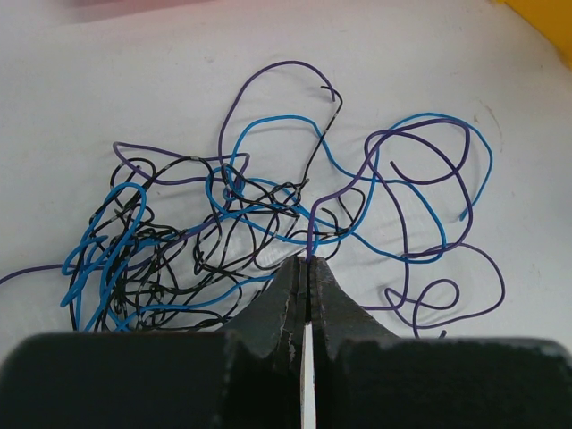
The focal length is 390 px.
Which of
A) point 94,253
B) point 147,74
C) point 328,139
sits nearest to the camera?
point 94,253

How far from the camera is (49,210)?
0.20m

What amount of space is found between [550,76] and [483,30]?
0.07 meters

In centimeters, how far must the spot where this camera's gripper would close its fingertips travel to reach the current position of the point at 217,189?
9.1

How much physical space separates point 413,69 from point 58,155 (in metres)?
0.23

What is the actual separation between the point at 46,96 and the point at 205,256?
11.5 centimetres

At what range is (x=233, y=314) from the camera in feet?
0.70

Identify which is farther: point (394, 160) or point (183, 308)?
point (394, 160)

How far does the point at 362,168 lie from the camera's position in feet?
0.80

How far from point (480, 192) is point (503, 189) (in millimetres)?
21

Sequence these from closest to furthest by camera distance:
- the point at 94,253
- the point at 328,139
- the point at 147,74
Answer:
the point at 94,253 < the point at 147,74 < the point at 328,139

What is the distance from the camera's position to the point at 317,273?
11.9 centimetres

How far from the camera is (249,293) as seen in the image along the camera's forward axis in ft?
0.71

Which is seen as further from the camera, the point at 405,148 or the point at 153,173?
the point at 405,148

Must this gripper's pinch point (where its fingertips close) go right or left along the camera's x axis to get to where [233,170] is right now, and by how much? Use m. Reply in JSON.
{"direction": "left", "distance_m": 0.037}

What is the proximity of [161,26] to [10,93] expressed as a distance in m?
0.09

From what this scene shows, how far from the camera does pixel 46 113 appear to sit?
203 mm

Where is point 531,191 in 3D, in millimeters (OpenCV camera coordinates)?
(183, -17, 273)

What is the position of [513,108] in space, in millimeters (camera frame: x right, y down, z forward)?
(173, -81, 280)

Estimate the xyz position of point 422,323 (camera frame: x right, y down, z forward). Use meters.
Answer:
(0.086, 0.070, 0.238)

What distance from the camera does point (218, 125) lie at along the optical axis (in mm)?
225

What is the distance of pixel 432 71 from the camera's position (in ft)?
0.88

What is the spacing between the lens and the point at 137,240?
19.3 cm

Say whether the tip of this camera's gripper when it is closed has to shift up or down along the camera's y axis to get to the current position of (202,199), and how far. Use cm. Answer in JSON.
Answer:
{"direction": "up", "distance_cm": 2.8}

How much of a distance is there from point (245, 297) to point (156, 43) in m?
0.15

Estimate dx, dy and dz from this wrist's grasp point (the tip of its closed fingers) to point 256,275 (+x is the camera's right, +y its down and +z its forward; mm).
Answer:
(-25, 14, 70)

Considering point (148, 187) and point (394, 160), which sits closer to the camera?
point (148, 187)
